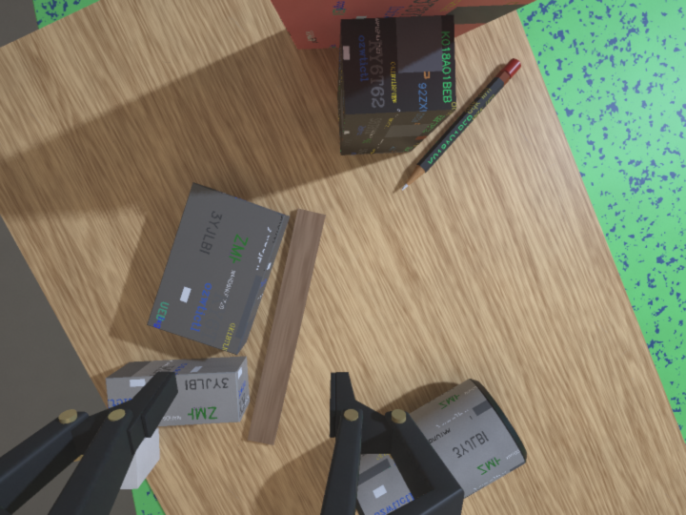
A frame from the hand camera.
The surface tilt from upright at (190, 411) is 90°.
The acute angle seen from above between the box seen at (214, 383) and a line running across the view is 2°.
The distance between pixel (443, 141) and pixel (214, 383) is 250mm.
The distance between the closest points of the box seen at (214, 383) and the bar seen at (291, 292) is 5mm.
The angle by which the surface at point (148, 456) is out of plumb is 0°.
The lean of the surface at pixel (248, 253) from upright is 90°.
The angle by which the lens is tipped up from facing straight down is 5°.
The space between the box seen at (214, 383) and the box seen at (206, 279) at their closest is 12mm.
